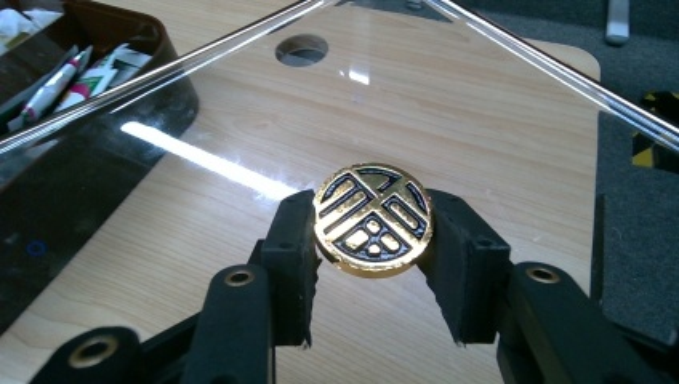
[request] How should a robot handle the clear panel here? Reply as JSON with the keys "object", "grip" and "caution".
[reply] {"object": "clear panel", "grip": "hold it gently by an edge or by a fitting attached to it", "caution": "move slowly and avoid knocking or scratching it, as it is see-through and may be breakable"}
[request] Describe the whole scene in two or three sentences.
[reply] A black two-fingered gripper is at a round gold-and-black piece with a raised pattern, above a light wood-grain surface with a round hole in it. Clear, shiny panels with bright edges enclose the area, and a dark brown container holding small packets sits at the upper left. Dark grey carpet and a bit of yellow-and-black striped material are visible on the right.
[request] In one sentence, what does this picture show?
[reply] It shows a black gripper with its two fingers on either side of a round, gold-and-black patterned piece, over a light wood-grain surface and a clear panel.
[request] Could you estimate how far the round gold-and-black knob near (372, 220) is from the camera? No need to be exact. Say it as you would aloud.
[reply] nine centimetres
